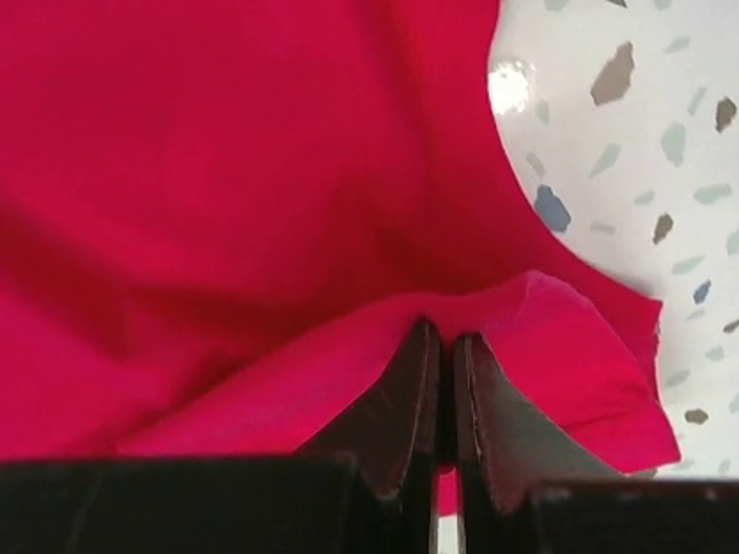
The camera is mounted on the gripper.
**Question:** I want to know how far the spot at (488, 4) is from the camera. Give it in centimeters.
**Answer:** 20.5

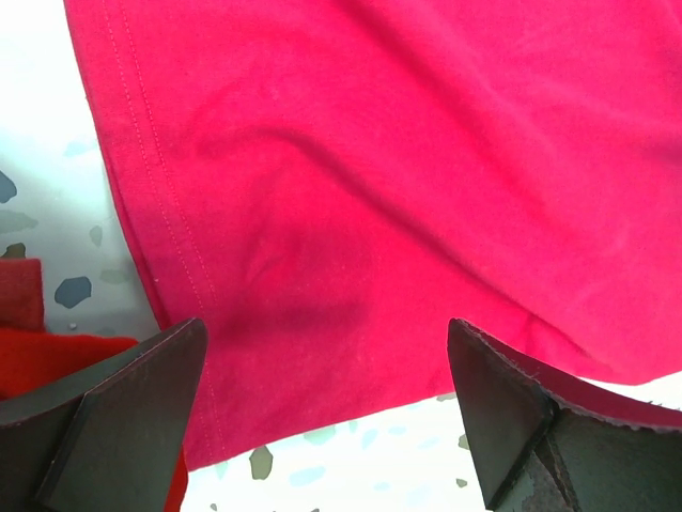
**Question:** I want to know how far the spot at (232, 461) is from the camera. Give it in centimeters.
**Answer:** 21.3

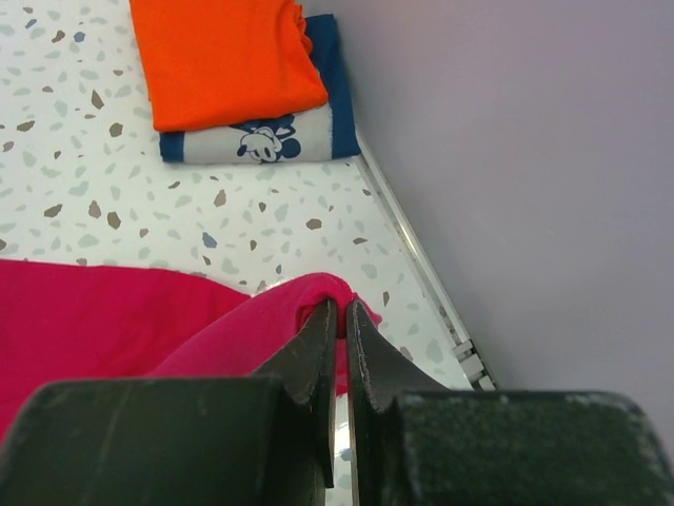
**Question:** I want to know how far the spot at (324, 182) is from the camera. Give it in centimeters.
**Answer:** 52.0

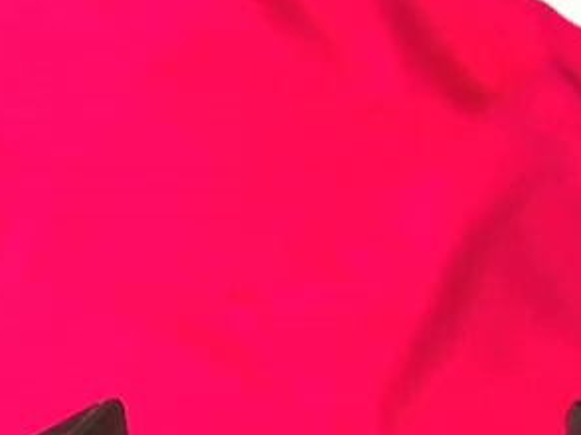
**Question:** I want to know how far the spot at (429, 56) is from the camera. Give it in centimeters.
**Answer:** 28.6

